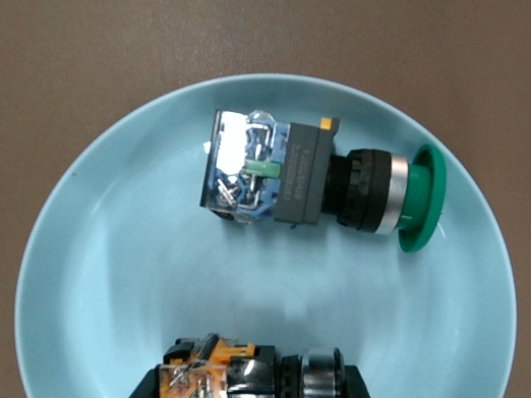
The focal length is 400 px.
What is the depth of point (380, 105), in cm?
13.6
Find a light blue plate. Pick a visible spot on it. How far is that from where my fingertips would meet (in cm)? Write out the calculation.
Where the fingertips would meet: pixel (254, 383), depth ≈ 16.4 cm
Light blue plate: pixel (131, 270), depth ≈ 16.0 cm
Forward = object depth − fingertip depth = 16.0 − 16.4 = -0.4 cm
Right of the fingertips ≈ -5.0 cm
Down from the fingertips ≈ -4.8 cm
Total distance = √(forward² + right² + down²) = √((-0.4)² + (-5.0)² + (-4.8)²) = 6.9 cm
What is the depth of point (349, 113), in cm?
14.4
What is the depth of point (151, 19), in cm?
15.5
